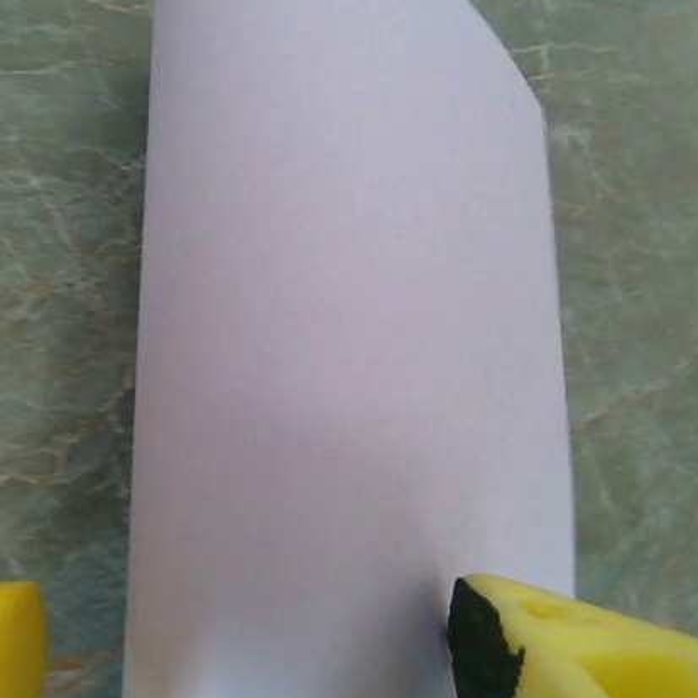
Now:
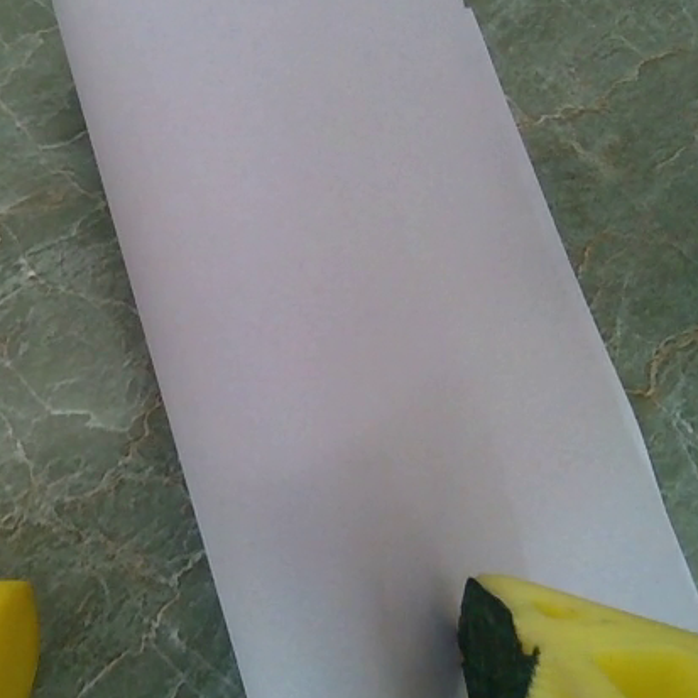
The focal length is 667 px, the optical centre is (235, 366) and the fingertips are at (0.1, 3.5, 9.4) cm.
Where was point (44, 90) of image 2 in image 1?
[1, 19]
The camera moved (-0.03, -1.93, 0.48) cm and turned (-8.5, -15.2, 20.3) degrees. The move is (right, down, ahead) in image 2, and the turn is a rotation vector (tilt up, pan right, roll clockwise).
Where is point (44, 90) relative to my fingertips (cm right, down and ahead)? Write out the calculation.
Match in image 1: (1, 19)
Lens distortion: small
Corrected for the turn = (1, 19) rotated by (8.5, 15.2, -20.3) degrees = (52, -6)
Disparity in y = -6 - 90 = -96 px
Pixels from centre = -6 - 366 = -372 px
Depth = (focal length × move down - pixels from centre × move ahead) / disparity = (667 × (-1.93) - (-372) × 0.48) / (-96) = (-1287.31 - (-178.56)) / (-96) = -1108.75 / (-96) = 11.5 cm
Right of the camera = (x - centre x) × depth / focal length = (44 - 235) × 11.5 / 667 = -3.3 cm
Down from the camera = (y - centre y) × depth / focal length = (90 - 366) × 11.5 / 667 = -4.8 cm
From the fingertips = (right, down, depth) - fingertips = (-3.3, -4.8, 11.5) - (0.1, 3.5, 9.4) = (-3.4, -8.3, 2.1) cm
Is that point where the fingertips would close? no
